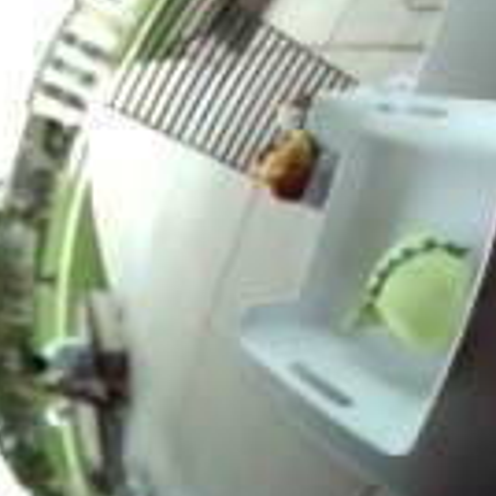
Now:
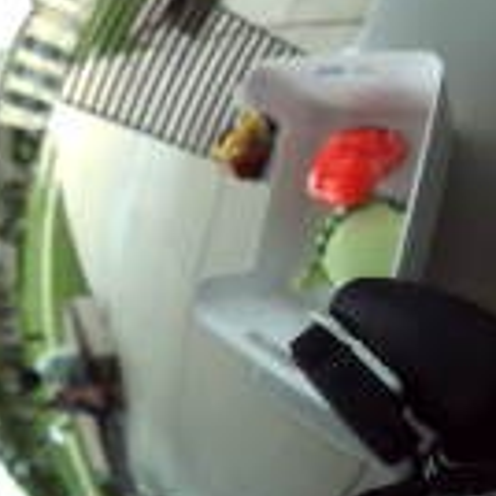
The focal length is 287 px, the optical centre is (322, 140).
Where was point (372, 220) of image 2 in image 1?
[429, 266]
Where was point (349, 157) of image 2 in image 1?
moved
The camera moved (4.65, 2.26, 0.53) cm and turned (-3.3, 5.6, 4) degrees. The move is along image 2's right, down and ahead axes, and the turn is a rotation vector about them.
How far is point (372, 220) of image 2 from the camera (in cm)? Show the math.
Match in image 1: (429, 266)
Lens distortion: too large to triangulate
Depth by eye ~ 31.5 cm
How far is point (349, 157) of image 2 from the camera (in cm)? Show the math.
Match in image 1: it moved, so can't triangulate
Depth by eye ~ 33.6 cm
